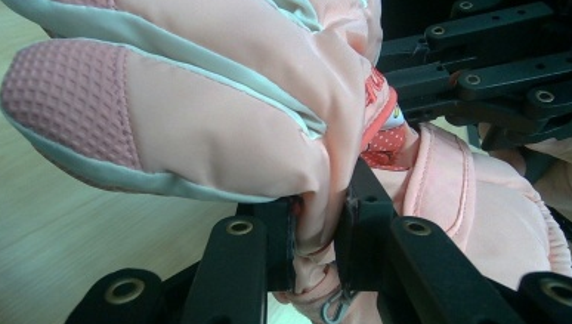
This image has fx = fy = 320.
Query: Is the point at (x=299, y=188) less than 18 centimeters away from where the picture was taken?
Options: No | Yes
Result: Yes
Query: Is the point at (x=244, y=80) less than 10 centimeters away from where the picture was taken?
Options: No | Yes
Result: Yes
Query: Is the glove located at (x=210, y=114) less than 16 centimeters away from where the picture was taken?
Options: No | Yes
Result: Yes
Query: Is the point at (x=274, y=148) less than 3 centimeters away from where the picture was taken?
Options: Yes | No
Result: No
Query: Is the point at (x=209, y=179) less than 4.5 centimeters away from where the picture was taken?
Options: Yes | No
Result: No
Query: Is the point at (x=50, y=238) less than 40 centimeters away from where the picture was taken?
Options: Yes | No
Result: Yes
